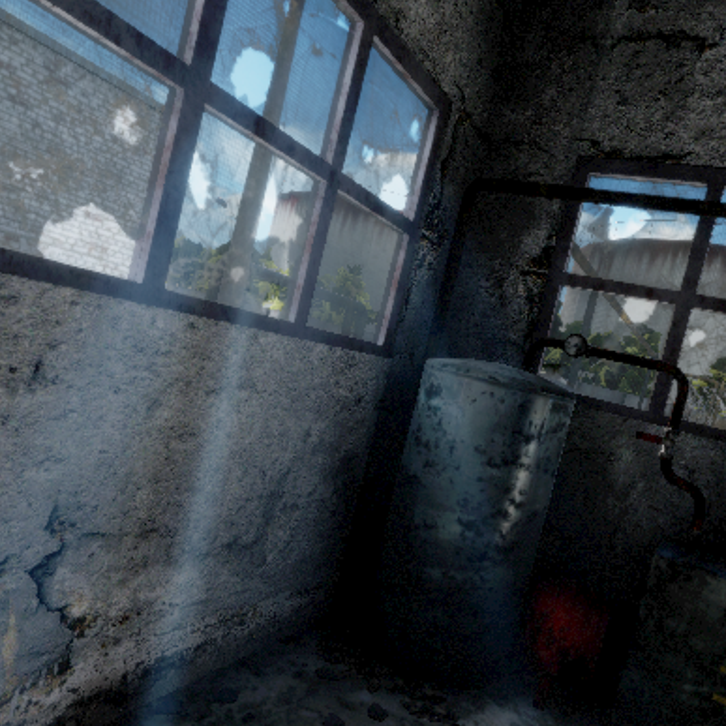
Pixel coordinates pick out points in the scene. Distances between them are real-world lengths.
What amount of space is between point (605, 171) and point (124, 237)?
2822 centimetres

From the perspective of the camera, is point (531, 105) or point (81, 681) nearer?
point (81, 681)

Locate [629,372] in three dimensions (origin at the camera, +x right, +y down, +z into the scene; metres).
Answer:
(17.64, 0.63, 37.29)

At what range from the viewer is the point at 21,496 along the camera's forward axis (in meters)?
3.18

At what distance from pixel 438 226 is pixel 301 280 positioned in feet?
6.58

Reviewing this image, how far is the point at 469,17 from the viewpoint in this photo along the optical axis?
568 centimetres

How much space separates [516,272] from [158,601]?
14.7 ft

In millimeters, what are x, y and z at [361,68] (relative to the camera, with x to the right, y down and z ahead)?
(32, -2174, 4633)

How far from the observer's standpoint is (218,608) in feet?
14.9

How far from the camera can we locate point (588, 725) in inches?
185

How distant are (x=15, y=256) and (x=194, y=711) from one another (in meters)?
3.08

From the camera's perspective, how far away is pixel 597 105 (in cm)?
601

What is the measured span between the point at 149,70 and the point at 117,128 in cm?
2887

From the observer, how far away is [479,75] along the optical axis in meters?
6.07

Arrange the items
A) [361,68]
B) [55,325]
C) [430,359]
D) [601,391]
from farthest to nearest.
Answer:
[601,391]
[430,359]
[361,68]
[55,325]

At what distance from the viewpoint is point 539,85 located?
637cm

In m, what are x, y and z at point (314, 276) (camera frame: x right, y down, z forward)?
(-0.33, -0.64, 4.70)

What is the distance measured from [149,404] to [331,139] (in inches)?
91.8

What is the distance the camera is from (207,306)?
392 centimetres

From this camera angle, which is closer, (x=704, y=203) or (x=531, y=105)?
(x=704, y=203)

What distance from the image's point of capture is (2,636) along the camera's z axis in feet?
10.6

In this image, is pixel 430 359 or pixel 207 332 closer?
pixel 207 332

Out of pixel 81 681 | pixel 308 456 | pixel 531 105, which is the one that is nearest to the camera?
pixel 81 681
